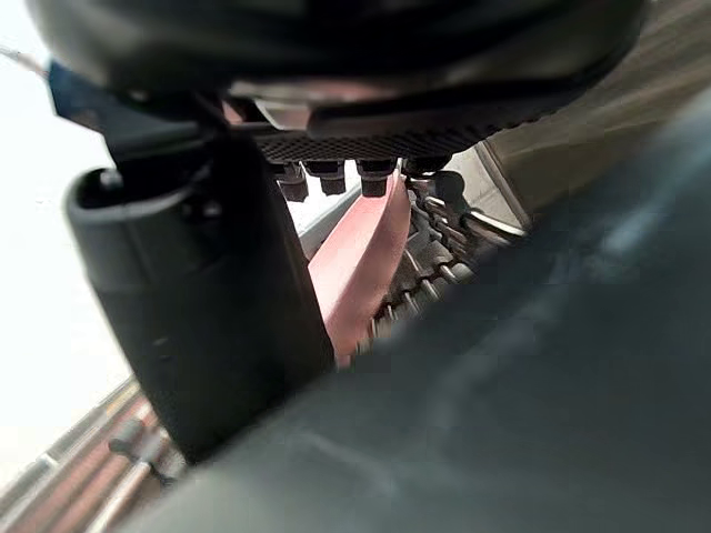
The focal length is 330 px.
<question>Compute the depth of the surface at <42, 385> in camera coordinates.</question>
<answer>21.8 inches</answer>
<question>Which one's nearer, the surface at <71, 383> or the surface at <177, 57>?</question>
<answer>the surface at <177, 57></answer>
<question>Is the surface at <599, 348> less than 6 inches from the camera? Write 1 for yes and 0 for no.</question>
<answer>1</answer>
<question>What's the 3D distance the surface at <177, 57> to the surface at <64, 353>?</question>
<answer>27.0 inches</answer>
